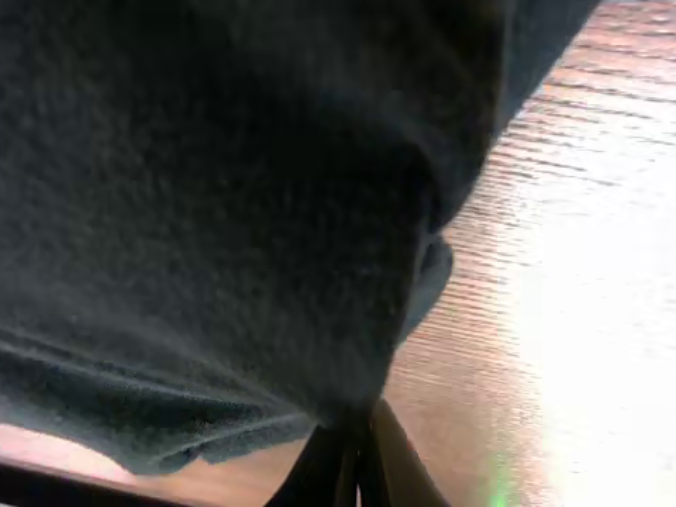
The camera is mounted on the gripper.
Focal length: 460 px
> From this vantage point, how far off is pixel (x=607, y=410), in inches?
5.2 inches.
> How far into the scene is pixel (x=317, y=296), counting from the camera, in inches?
3.9 inches.
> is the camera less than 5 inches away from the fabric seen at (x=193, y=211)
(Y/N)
Y.
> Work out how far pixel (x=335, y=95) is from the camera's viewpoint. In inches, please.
3.1 inches.
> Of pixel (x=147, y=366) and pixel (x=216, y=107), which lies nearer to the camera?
Pixel (x=216, y=107).
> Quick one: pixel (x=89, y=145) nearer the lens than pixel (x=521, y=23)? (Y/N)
N.
